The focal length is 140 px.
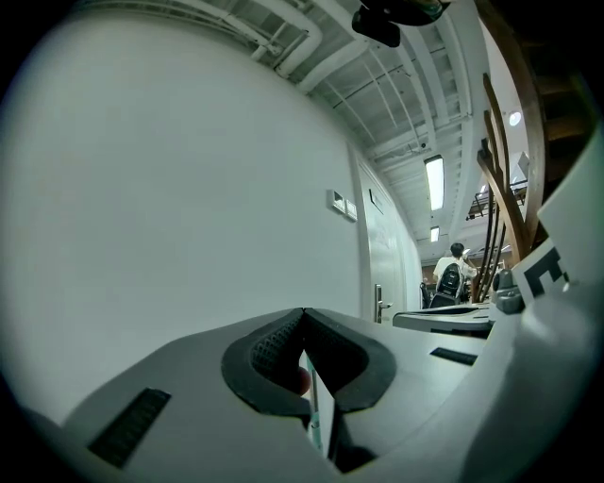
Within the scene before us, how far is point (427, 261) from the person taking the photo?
14.067 feet

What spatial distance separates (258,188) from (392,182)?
2.516m

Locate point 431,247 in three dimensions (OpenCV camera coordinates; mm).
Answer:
(4424, 226, 3932)

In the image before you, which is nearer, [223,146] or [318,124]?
[223,146]

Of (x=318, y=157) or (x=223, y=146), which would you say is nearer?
(x=223, y=146)

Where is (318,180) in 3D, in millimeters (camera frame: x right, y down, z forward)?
(62, -245, 549)

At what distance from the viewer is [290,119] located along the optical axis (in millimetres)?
505

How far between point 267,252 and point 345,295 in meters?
0.378

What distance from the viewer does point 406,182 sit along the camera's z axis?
2008 mm

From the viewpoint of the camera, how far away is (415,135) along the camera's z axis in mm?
931

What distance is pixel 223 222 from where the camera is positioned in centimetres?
27.1

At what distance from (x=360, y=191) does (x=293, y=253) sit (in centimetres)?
65.7

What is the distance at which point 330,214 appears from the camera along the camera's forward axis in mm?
560

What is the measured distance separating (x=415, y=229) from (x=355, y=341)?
15.692ft

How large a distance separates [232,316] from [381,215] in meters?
1.310

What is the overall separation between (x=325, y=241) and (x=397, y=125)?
4.942ft

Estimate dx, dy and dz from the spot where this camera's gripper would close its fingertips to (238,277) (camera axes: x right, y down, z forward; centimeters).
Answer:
(-14.0, 2.2, 16.1)

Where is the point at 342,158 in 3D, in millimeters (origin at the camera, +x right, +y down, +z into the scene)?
(237, -502, 783)

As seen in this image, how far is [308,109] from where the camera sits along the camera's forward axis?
0.648 meters

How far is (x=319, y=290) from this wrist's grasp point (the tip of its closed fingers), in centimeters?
34.1

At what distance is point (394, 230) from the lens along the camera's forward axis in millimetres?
1512

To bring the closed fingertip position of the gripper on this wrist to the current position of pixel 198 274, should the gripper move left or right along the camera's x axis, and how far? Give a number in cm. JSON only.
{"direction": "left", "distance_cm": 19.8}

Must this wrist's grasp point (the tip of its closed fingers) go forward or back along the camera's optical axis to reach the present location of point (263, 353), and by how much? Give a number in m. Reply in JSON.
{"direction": "back", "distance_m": 0.047}

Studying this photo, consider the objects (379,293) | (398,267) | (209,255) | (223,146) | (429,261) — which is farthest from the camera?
(429,261)

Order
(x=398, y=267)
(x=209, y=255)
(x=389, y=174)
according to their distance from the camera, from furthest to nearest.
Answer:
(x=389, y=174) > (x=398, y=267) > (x=209, y=255)

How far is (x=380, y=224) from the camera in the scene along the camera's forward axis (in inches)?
43.61

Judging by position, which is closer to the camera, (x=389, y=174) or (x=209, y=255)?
(x=209, y=255)
